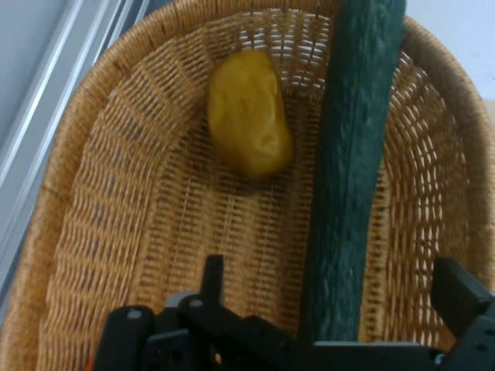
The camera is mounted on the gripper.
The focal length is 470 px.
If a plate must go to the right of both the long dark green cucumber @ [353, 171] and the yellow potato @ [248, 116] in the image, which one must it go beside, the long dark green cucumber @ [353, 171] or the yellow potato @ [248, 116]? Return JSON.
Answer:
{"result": "the long dark green cucumber"}
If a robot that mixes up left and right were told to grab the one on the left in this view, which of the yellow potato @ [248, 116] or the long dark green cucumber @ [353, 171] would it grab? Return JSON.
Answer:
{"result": "the long dark green cucumber"}
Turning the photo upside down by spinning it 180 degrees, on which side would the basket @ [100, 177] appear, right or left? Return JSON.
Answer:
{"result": "right"}
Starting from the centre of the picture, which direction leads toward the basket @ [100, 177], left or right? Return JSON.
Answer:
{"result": "left"}
